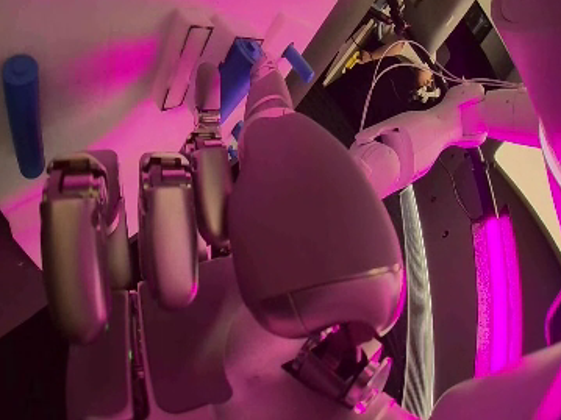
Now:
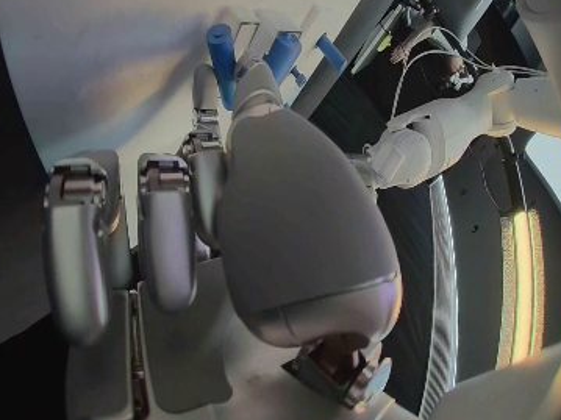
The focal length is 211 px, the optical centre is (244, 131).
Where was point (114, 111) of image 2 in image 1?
[54, 121]
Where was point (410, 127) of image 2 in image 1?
[378, 139]
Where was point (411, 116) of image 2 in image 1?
[380, 128]
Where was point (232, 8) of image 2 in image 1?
[180, 10]
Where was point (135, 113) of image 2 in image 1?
[77, 123]
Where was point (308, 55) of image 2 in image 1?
[274, 65]
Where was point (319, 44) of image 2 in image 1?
[286, 54]
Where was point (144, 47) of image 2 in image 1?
[82, 51]
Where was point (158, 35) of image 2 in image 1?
[97, 38]
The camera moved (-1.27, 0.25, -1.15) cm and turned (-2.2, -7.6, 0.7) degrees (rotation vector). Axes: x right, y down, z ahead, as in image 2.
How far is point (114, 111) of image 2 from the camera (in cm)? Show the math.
In image 1: (54, 121)
Lens distortion: too large to triangulate
Depth by eye ≈ 10.4 cm
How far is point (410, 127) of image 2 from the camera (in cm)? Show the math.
In image 1: (378, 139)
Lens distortion: too large to triangulate
Depth by eye ≈ 32.1 cm
